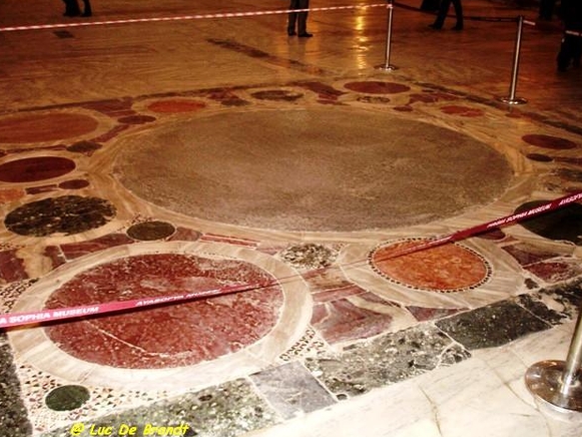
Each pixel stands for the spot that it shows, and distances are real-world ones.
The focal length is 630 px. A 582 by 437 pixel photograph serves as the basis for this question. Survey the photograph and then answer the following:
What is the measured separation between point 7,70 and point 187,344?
6601 mm

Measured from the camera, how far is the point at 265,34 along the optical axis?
10.9 m

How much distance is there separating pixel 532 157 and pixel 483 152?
408 millimetres

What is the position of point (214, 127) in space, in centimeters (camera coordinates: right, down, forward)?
(-73, -87, 605)

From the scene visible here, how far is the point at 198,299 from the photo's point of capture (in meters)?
3.23

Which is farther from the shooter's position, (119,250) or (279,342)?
(119,250)

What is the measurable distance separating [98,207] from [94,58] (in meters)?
5.32

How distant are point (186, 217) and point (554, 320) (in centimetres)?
229

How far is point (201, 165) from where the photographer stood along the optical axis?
5.08 m

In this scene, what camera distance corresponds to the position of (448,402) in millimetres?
2558

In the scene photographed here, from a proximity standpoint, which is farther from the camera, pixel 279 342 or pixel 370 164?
pixel 370 164

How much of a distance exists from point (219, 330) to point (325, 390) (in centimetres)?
63

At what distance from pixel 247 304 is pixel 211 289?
0.24m

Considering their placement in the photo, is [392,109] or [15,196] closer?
[15,196]

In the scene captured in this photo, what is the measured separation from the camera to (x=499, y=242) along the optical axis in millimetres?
3952

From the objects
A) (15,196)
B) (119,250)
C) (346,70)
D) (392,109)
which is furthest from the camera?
(346,70)

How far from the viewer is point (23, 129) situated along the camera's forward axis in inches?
230

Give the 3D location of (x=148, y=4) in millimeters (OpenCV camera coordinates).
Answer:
(-3218, -4839, 14248)

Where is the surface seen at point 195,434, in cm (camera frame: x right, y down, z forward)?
(-36, 81, 235)

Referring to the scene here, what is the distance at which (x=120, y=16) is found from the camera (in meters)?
12.5

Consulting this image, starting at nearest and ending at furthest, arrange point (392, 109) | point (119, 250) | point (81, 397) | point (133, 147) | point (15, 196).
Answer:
point (81, 397)
point (119, 250)
point (15, 196)
point (133, 147)
point (392, 109)

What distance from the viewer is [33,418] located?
2409 millimetres

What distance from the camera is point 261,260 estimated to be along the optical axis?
3643 mm
